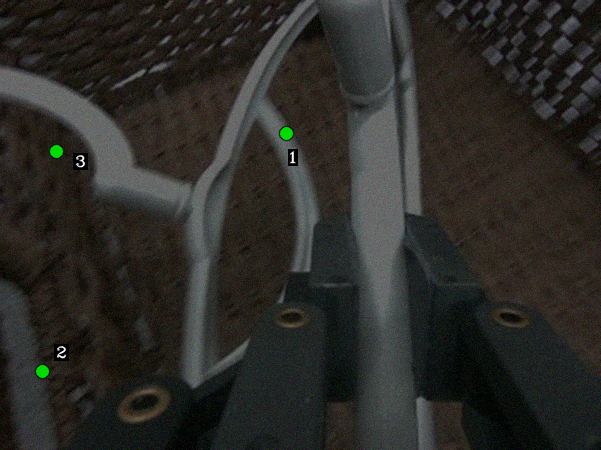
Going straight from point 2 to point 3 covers 0.12 meters.
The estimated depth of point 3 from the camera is 0.22 meters.
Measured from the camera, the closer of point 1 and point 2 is point 2.
